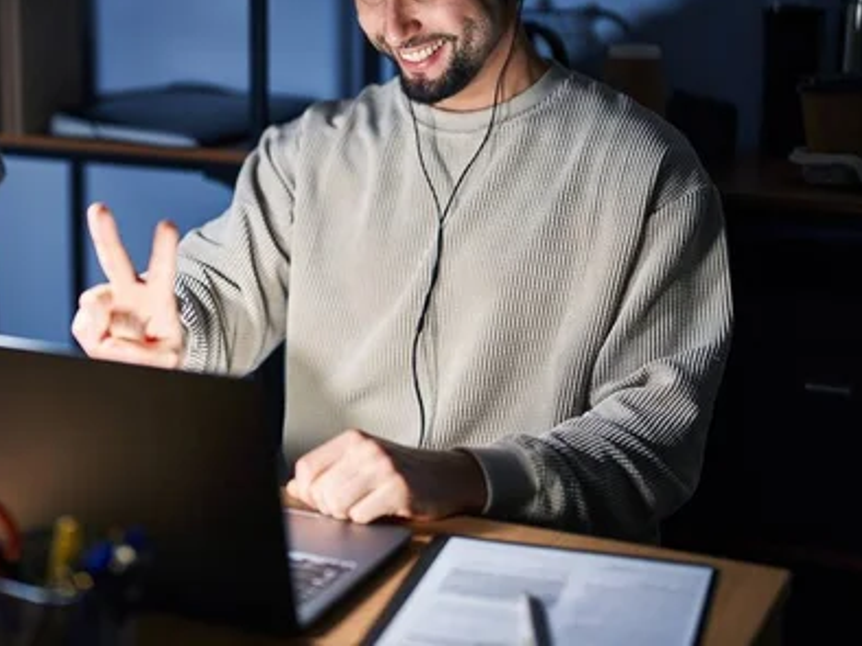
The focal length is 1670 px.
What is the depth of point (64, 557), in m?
1.109
